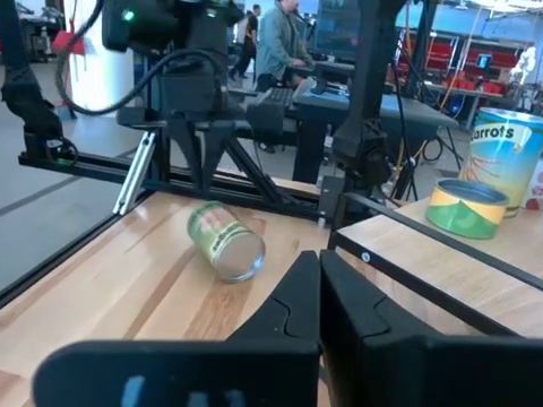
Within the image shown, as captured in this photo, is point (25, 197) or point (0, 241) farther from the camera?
point (25, 197)

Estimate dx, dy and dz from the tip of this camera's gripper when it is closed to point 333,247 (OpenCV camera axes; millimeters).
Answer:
(39, 16, 194)

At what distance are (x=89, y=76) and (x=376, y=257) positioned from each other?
4.08 meters

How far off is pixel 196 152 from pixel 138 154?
257mm

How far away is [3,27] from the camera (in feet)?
1.96

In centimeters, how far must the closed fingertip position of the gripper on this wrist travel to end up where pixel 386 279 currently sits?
42.9

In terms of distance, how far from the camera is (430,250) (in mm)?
287

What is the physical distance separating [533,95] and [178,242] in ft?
16.36

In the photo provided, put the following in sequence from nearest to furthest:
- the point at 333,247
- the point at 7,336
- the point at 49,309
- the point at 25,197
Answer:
1. the point at 333,247
2. the point at 7,336
3. the point at 49,309
4. the point at 25,197

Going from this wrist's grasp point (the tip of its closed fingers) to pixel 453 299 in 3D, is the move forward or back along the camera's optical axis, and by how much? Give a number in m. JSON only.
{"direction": "forward", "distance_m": 0.125}

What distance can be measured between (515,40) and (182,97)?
4992mm

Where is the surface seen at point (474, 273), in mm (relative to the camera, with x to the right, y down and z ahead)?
(148, 51, 264)

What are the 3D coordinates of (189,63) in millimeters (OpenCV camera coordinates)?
(-87, -148, 392)

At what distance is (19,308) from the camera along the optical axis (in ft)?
1.24

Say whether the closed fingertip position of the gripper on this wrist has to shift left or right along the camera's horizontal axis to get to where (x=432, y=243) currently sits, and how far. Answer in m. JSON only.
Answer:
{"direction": "right", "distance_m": 0.120}

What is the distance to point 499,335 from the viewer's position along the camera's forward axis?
0.705 feet

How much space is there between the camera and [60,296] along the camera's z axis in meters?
0.40

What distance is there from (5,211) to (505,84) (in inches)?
195.93

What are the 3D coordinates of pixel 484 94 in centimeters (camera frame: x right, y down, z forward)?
(251.5, -128.8, 427.5)

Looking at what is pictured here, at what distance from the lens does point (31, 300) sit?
392 mm

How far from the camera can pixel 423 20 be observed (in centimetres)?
130.8

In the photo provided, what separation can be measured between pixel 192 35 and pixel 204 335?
0.32 m

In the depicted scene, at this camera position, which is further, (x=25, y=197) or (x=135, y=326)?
(x=25, y=197)

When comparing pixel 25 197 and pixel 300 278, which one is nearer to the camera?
pixel 300 278

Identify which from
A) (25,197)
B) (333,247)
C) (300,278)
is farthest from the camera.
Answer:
(25,197)

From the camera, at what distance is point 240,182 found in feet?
2.37

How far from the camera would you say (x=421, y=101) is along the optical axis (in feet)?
4.37
